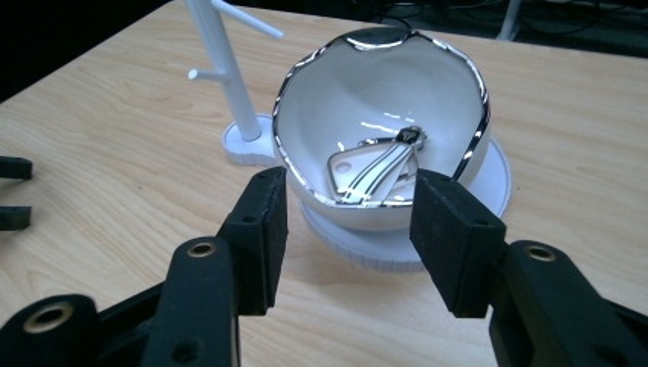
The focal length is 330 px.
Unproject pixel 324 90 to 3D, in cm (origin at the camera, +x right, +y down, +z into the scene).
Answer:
(0.1, -6.8, 24.6)

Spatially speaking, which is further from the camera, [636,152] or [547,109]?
[547,109]

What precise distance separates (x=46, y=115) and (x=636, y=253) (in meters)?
0.62

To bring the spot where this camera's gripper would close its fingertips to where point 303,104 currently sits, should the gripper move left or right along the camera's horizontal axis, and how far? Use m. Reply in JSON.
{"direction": "left", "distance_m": 0.023}

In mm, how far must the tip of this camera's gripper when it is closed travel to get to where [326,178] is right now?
135

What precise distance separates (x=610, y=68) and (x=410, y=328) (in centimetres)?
33.4

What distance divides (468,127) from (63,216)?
14.20 inches

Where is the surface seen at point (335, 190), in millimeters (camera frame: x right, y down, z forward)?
(9, 5, 238)

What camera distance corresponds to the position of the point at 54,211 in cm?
31.9

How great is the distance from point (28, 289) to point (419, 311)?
1.000ft

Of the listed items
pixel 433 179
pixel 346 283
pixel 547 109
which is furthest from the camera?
pixel 547 109

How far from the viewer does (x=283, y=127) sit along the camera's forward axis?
220mm

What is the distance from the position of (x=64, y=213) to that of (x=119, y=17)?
0.53 metres

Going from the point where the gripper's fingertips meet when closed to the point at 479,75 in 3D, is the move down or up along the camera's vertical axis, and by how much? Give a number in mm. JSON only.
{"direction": "up", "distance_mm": 70}

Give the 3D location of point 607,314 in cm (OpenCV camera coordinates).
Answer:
(4.6, 2.1, 5.3)

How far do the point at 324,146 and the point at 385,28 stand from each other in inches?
3.62

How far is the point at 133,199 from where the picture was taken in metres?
0.31

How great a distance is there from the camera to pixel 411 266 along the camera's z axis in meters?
0.22

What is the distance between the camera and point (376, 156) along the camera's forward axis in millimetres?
249

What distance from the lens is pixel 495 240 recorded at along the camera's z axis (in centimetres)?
7.2

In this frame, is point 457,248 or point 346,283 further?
point 346,283

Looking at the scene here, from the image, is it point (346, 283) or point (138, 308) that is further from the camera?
point (346, 283)

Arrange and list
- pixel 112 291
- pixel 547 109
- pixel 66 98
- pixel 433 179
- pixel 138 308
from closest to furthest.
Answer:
pixel 138 308 → pixel 433 179 → pixel 112 291 → pixel 547 109 → pixel 66 98

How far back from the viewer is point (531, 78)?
33.7 centimetres

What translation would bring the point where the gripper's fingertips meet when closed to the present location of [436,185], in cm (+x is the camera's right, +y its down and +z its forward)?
(2.2, -0.6, -2.2)

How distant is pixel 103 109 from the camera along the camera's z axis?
41.9 cm

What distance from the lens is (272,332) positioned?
21.7cm
